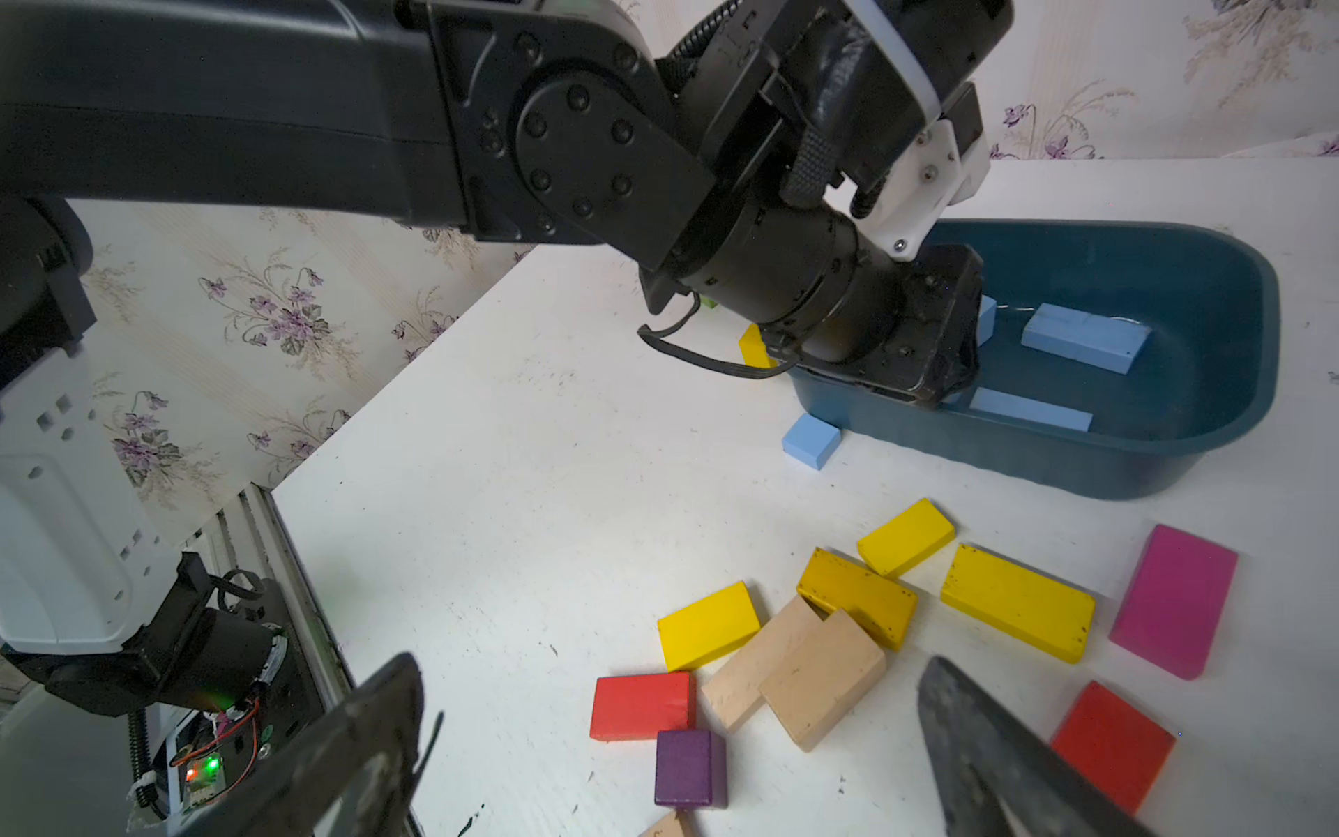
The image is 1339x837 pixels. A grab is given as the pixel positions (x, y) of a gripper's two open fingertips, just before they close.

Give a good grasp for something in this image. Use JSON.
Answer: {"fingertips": [[996, 653], [1026, 559]]}

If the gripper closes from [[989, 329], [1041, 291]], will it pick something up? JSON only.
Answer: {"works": false, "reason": "misses"}

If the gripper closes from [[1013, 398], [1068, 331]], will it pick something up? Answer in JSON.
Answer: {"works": false, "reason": "finger_hits_object"}

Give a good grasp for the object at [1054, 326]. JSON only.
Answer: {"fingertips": [[1024, 321], [1155, 360]]}

